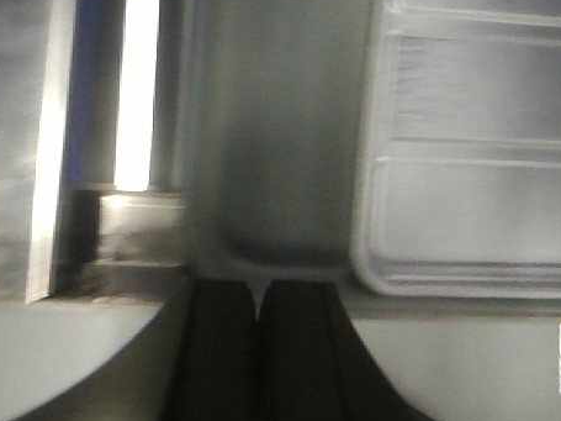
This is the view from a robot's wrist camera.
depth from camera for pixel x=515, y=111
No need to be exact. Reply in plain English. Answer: Pixel x=515, y=111 sits 23 cm from the camera.
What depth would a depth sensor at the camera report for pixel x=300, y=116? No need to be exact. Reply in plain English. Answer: The range from the camera to pixel x=300, y=116 is 22 cm.
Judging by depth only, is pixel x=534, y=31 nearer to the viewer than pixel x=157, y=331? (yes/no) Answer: no
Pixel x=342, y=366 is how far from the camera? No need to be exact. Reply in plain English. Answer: From the viewpoint of this photo, pixel x=342, y=366 is 9 cm away.
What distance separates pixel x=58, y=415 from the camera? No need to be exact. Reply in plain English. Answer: The depth of pixel x=58, y=415 is 7 cm.
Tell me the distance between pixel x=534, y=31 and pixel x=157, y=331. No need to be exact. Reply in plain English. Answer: The straight-line distance between pixel x=534, y=31 and pixel x=157, y=331 is 20 cm.
